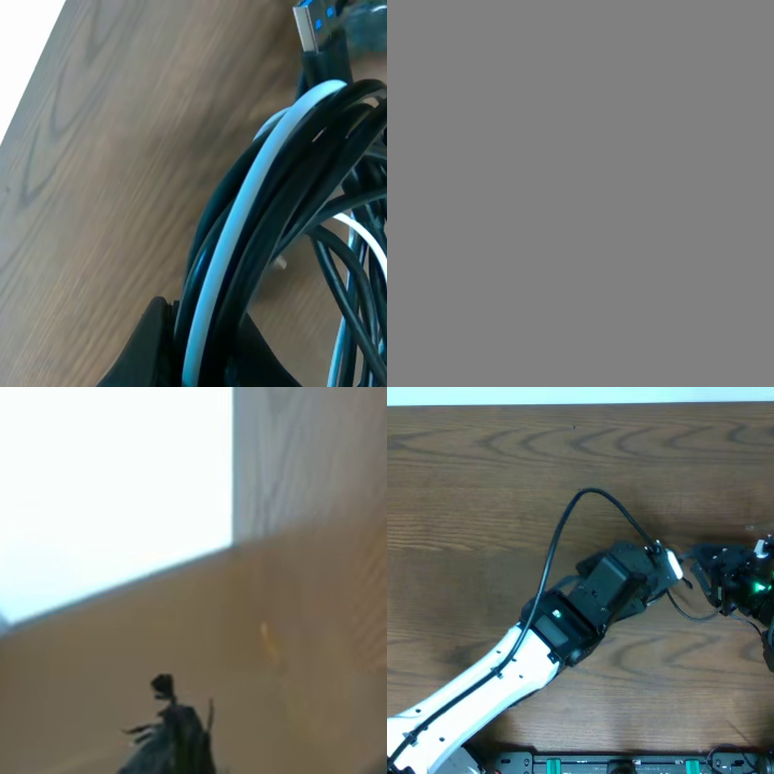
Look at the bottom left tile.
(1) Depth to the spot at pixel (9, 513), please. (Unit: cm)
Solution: About 81.7 centimeters
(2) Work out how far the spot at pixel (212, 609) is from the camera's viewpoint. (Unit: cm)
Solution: About 106.4 centimeters
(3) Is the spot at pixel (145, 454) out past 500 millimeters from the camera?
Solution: Yes
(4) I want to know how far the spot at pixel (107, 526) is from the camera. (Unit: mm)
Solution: About 917 millimeters
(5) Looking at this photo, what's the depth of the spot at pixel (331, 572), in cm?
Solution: About 59.2 centimeters
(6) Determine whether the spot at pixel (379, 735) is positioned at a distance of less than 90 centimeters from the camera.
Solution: Yes
